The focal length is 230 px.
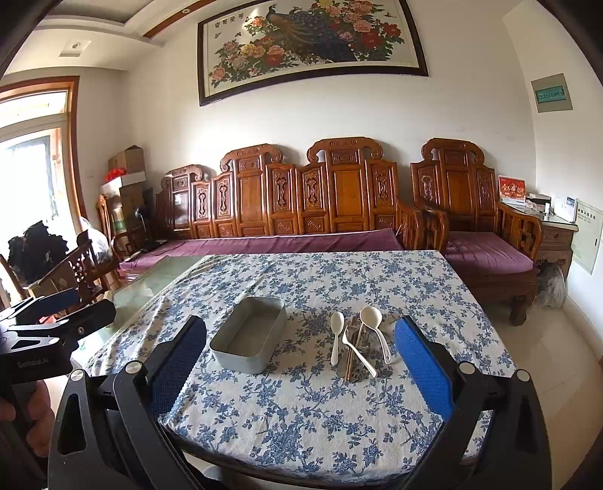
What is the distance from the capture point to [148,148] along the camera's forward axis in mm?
1798

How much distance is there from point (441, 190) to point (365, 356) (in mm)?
1387

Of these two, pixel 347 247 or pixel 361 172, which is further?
pixel 361 172

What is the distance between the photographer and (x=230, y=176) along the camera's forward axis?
66.51 inches

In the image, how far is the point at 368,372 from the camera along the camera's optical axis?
0.395 metres

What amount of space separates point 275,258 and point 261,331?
0.461 meters

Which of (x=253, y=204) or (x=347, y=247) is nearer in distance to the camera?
(x=347, y=247)

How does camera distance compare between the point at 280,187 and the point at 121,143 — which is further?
the point at 121,143

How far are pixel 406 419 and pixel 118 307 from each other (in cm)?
97.7

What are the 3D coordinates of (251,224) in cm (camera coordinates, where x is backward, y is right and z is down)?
(-171.0, -36.6, -22.3)

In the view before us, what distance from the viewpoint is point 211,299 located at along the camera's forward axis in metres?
0.709

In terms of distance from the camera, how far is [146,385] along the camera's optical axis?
0.060m

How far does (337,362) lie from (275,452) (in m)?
0.220

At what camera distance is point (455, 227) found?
134.4 cm

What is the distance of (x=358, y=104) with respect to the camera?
1.340m

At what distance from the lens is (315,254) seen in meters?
0.955

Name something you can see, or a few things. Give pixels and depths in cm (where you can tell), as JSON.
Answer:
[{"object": "small white fork", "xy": [365, 362], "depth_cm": 40.6}, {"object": "blue-flowered tablecloth", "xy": [301, 414], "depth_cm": 32.6}, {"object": "side cabinet", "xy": [557, 234]}, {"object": "empty grey metal tin", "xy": [249, 335], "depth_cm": 53.7}]

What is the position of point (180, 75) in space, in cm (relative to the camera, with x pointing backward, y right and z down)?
(-145.5, -111.7, -167.0)
